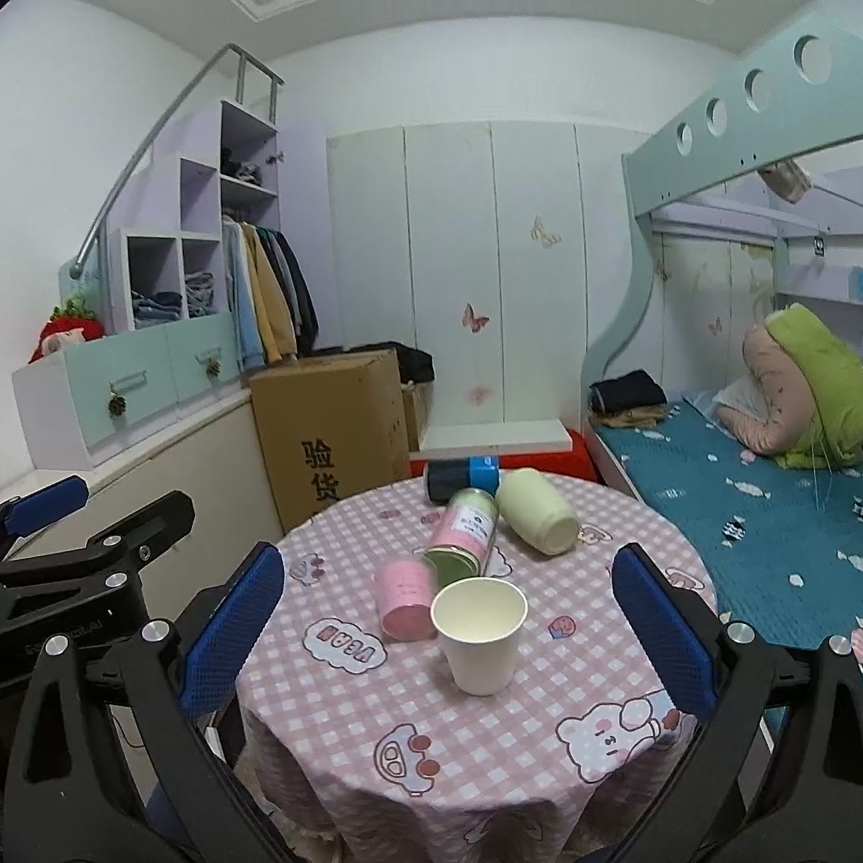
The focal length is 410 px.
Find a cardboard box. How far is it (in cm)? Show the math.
Pixel: (413, 393)
Endpoints: (417, 384), (417, 451)
Span in the image = 451 - 384 = 67 px
Actual span ≈ 29.3 cm
Distance from the camera = focal length * actual span / span in the image = 410 * 29.3 / 67 = 179.3 cm
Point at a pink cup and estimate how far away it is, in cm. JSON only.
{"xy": [406, 582], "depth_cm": 36.6}
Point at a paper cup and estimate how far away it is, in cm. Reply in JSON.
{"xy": [480, 615], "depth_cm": 31.2}
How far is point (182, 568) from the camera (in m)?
0.857
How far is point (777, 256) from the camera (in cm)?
143.9
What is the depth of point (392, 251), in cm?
170.4
